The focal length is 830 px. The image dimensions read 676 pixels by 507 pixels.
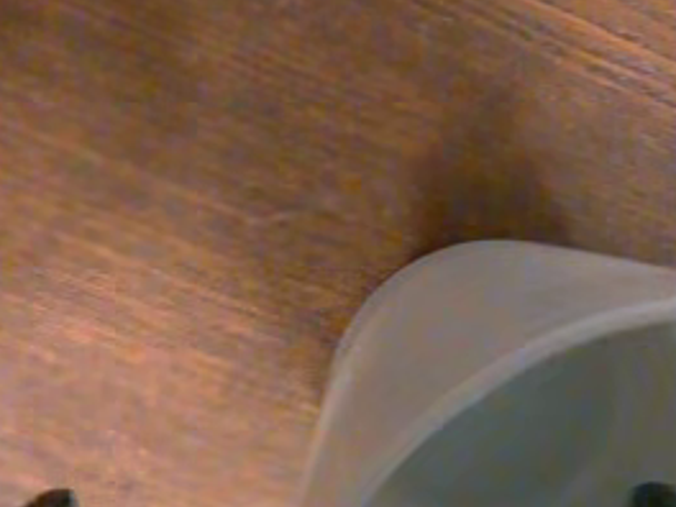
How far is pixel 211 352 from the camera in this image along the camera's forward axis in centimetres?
15.3

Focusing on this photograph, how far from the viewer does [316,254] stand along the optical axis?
0.15 m

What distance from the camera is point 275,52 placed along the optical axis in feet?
0.47

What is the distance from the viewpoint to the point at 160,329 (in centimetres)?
15.2

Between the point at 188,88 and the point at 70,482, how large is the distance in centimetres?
7.6

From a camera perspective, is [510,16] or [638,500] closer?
[638,500]

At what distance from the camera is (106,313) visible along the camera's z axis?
0.496ft

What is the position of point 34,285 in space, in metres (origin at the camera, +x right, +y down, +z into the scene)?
(-0.054, 0.006, 0.150)

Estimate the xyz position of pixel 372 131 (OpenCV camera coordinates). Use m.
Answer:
(0.006, -0.022, 0.147)

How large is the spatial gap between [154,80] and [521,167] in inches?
2.61

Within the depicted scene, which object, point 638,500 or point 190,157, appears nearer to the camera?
point 638,500

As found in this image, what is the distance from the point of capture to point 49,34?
14.2cm

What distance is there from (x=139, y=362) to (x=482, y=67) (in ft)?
0.27

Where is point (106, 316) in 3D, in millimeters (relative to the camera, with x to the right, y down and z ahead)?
(-42, 11, 151)

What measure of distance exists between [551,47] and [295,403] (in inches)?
3.13

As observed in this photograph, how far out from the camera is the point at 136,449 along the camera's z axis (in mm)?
156

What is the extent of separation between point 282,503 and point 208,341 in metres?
0.03

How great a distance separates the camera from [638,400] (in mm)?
143

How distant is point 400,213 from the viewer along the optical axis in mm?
150

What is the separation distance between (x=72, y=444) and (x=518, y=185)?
9.5cm
